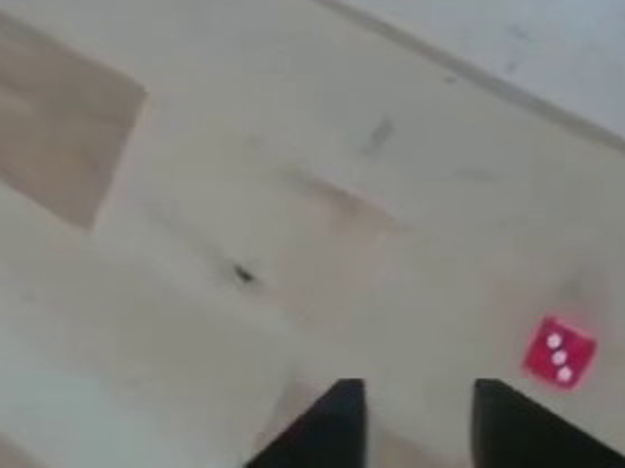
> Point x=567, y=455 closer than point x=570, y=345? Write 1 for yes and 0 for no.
1
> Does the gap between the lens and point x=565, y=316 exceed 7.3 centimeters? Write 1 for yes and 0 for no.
1
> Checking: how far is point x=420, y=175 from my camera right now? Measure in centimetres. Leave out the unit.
19.0
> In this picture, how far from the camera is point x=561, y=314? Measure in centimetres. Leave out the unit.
18.1
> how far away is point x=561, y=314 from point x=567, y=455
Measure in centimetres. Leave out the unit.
11.1
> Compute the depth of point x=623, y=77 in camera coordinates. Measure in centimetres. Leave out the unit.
17.3
